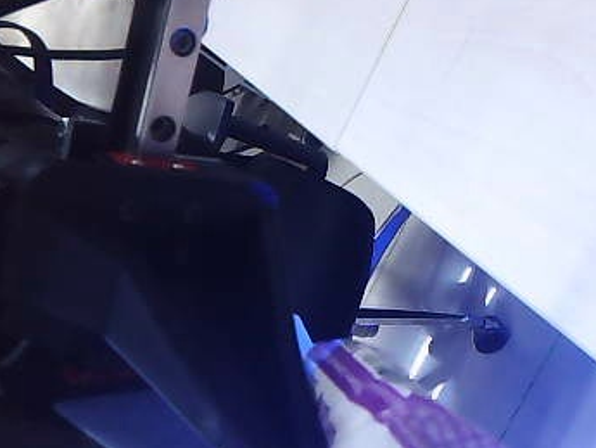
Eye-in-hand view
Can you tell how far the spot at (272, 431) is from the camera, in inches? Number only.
5.5
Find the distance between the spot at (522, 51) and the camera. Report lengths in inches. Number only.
16.1
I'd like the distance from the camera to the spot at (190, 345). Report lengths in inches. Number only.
6.1
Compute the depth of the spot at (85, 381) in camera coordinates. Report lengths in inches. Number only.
7.8
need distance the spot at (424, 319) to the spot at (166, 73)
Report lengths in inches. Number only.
56.1
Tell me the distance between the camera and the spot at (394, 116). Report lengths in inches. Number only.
20.0
